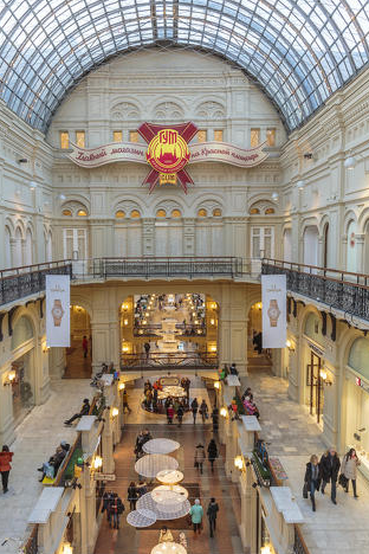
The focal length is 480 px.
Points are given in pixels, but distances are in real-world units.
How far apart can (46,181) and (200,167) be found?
8.61m

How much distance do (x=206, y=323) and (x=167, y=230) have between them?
806cm

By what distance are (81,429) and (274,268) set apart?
10.6m

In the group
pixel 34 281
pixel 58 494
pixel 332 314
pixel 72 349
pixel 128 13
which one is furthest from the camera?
pixel 72 349

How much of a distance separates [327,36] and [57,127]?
15.2m

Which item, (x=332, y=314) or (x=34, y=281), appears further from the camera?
(x=34, y=281)

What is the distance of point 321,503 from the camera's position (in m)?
12.3

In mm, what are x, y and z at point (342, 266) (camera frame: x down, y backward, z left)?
(-356, -17517, -5681)

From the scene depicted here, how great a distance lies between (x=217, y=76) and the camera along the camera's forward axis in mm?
27546

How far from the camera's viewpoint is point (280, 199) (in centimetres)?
2771

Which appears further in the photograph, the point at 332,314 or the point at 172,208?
the point at 172,208

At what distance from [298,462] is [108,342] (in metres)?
14.3

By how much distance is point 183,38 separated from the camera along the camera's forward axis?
27435mm

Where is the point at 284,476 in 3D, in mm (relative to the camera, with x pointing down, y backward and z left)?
(4880, -11730, -2441)

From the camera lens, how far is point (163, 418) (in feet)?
87.2

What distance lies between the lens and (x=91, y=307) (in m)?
26.6

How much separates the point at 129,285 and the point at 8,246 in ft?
28.9

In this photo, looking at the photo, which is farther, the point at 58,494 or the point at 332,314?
the point at 332,314

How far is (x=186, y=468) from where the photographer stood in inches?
822

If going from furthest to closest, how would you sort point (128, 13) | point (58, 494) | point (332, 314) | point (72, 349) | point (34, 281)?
point (72, 349) > point (128, 13) > point (34, 281) > point (332, 314) > point (58, 494)

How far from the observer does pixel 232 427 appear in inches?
796

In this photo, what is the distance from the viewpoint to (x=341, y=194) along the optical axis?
1739 cm

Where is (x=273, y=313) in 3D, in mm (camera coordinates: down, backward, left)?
(1212, -16142, -2981)
